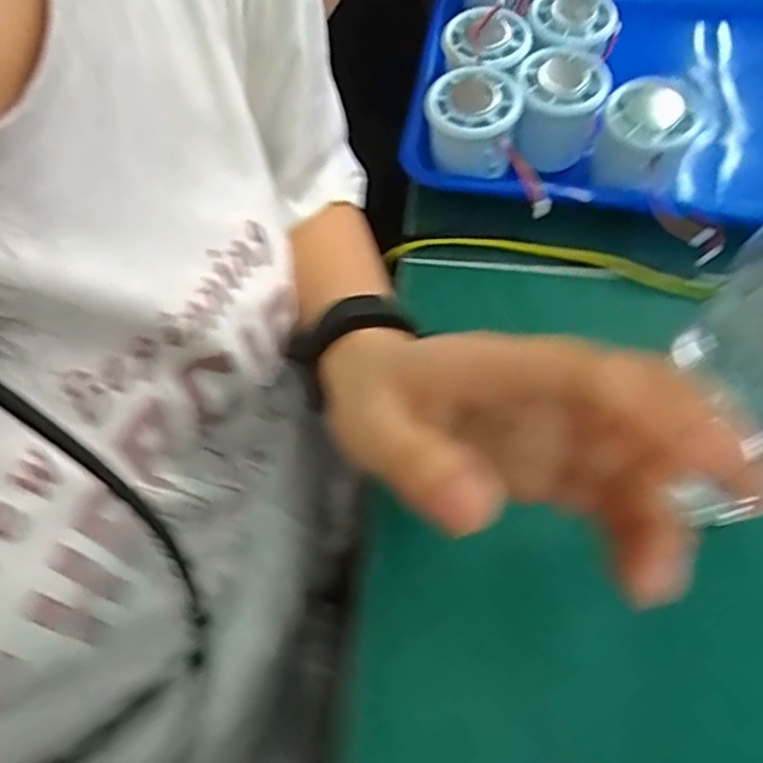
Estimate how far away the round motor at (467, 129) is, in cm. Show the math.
Edges: (473, 66), (473, 176)
Physical size ~ 7.1 cm
Size in the image = 176 - 66 = 110 px
Focal length ~ 690 px
Distance = focal length * physical size / size in the image = 690 * 7.1 / 110 = 44.5 cm
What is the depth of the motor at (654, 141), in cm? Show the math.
Edges: (649, 75), (648, 192)
Physical size ~ 7.2 cm
Size in the image = sqrt((649 - 648)**2 + (192 - 75)**2) = 117 px
Distance = focal length * physical size / size in the image = 690 * 7.2 / 117 = 42.5 cm
